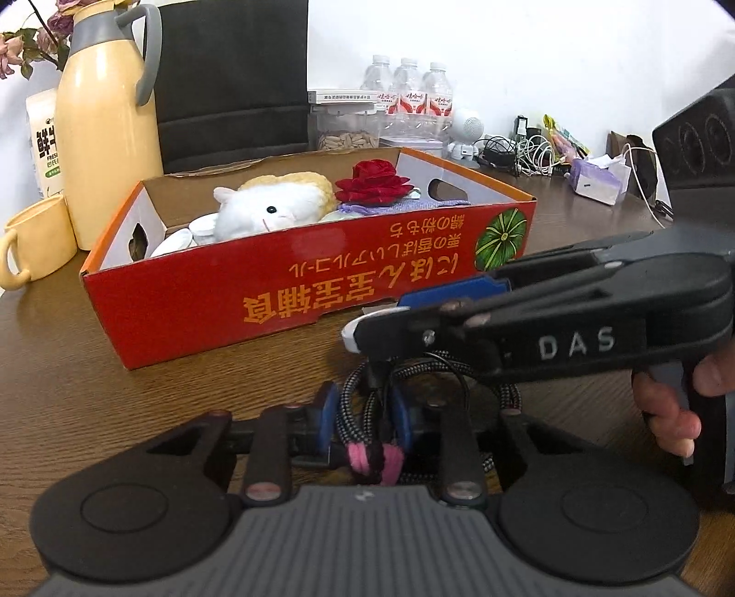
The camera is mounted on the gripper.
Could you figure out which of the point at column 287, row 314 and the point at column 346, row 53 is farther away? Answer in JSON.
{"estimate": "point at column 346, row 53"}
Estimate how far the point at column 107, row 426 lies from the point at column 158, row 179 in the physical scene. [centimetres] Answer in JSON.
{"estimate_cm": 27.4}
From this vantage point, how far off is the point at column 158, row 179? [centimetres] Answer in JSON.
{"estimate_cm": 30.6}
